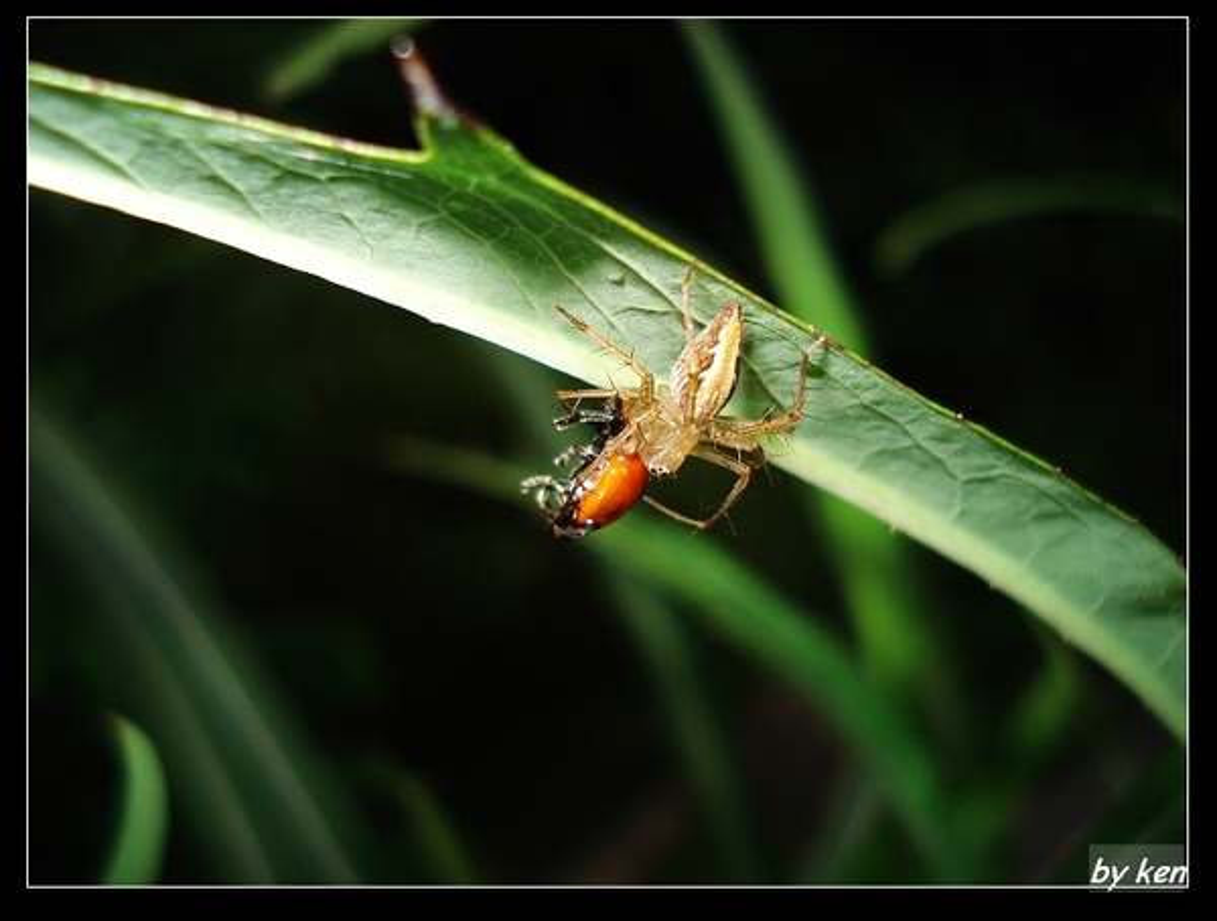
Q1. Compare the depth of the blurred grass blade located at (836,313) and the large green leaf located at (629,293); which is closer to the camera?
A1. the large green leaf

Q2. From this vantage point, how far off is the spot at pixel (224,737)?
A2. 2.9 inches

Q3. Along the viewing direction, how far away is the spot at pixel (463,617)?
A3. 4.0 inches

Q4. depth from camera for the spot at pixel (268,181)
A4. 1.7 inches

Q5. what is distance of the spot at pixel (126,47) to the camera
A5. 3.2 inches

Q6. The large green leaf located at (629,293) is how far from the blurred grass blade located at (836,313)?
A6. 1.2 inches

